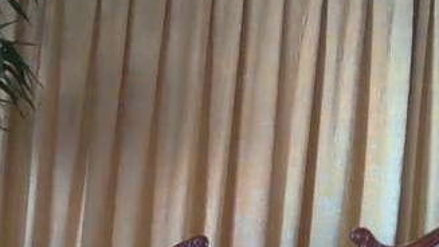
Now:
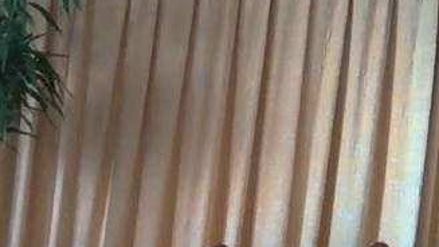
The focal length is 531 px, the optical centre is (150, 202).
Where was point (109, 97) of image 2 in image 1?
[82, 88]
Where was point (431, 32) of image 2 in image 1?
[407, 15]
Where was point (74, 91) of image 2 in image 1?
[46, 83]
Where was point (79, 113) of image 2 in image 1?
[52, 105]
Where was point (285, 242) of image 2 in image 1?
[266, 232]
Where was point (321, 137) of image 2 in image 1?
[300, 124]
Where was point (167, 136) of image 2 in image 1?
[143, 127]
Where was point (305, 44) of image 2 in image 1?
[281, 30]
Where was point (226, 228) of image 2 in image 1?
[205, 219]
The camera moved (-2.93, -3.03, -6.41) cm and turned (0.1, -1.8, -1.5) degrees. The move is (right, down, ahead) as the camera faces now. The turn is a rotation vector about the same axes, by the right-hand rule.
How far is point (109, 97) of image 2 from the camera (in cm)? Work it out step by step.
Same point in image 1: (82, 88)
Lens distortion: small
With the camera's turn undone = (82, 88) rotated by (-0.1, 1.8, 1.5) degrees = (102, 88)
Disparity in y = 88 - 97 = -9 px, too small to triangulate
Depth by eye ≈ 260.6 cm
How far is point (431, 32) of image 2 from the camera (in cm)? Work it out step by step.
Same point in image 1: (407, 15)
Lens distortion: small
With the camera's turn undone = (407, 15) rotated by (-0.1, 1.8, 1.5) degrees = (433, 20)
Disparity in y = 20 - 32 = -12 px
Pixels from centre = 20 - 202 = -182 px
Depth = (focal length × move down - pixels from centre × move ahead) / disparity = (531 × (-3.03) - (-182) × (-6.41)) / (-12) = (-1608.93 - 1166.62) / (-12) = -2775.55 / (-12) = 231.3 cm
